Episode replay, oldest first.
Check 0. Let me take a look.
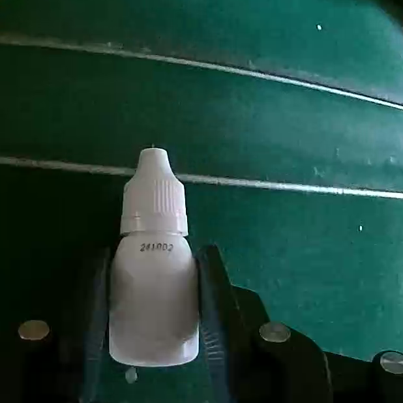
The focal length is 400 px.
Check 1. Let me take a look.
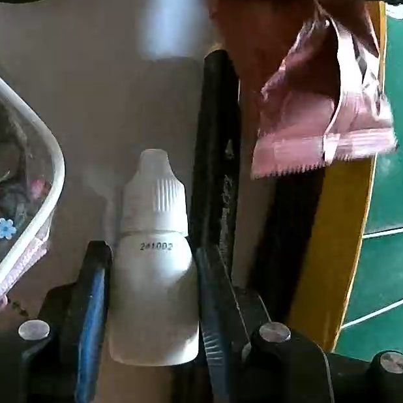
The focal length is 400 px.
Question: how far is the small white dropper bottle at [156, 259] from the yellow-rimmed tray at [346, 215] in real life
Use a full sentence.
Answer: The distance from the yellow-rimmed tray at [346, 215] to the small white dropper bottle at [156, 259] is 7.8 centimeters.

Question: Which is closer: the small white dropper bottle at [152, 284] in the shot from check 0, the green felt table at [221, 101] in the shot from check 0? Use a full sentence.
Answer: Depth-wise, of the small white dropper bottle at [152, 284] in the shot from check 0 and the green felt table at [221, 101] in the shot from check 0, the nearer is the small white dropper bottle.

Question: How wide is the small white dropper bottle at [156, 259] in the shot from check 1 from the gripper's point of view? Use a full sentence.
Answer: The estimated width of the small white dropper bottle at [156, 259] in the shot from check 1 is 2.2 centimeters.

